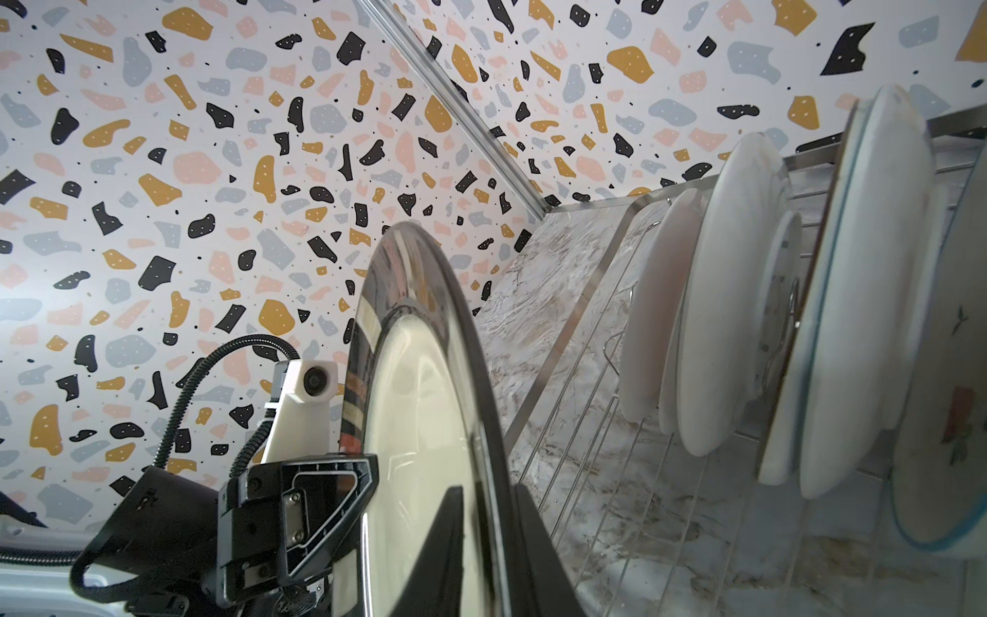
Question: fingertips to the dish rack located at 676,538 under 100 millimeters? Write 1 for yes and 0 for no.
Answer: 0

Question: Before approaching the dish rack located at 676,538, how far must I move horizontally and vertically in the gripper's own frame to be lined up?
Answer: 155 millimeters to the right / 192 millimeters down

